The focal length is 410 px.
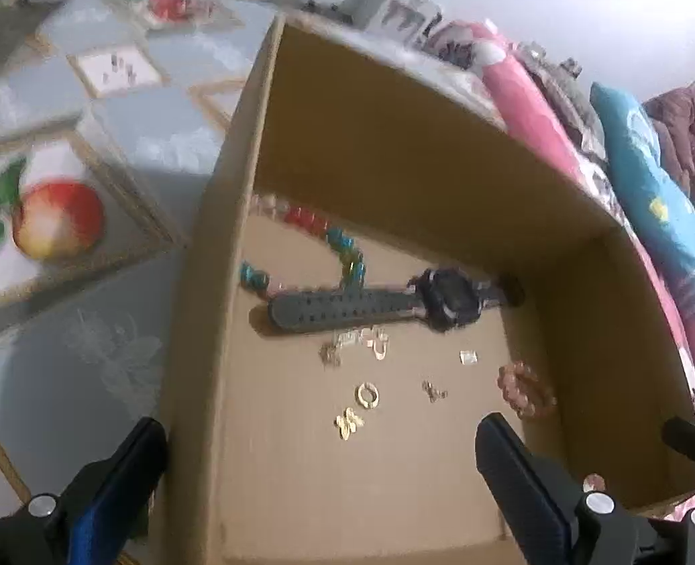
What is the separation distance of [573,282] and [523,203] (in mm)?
102

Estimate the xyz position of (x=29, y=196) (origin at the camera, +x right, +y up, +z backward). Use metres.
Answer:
(-0.170, 0.051, -0.171)

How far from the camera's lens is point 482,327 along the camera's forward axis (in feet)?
0.963

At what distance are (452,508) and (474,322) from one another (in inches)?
5.24

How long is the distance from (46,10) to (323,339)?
391 millimetres

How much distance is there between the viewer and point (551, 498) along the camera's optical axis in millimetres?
70

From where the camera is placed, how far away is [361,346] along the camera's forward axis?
230 millimetres

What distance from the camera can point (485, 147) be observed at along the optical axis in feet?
0.757

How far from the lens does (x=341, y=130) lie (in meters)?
0.218

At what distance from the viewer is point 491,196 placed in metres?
0.264

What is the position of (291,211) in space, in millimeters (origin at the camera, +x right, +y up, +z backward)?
(-34, 44, -250)

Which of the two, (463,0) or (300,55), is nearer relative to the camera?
(300,55)

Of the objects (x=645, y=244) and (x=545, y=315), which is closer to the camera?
(x=545, y=315)

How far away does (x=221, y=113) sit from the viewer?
276 mm

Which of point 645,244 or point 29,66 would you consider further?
point 645,244

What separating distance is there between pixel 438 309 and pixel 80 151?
0.245m

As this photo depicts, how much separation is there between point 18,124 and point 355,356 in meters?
0.257

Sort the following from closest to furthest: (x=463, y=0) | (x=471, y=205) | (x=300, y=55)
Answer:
1. (x=300, y=55)
2. (x=471, y=205)
3. (x=463, y=0)

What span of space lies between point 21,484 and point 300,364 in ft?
0.485

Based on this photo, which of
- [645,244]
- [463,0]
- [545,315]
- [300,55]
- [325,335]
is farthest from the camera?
[463,0]

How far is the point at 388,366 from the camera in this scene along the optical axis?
0.765 feet

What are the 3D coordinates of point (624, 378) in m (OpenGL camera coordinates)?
(0.209, -0.067, -0.251)

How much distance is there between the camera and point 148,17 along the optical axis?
29.5 centimetres
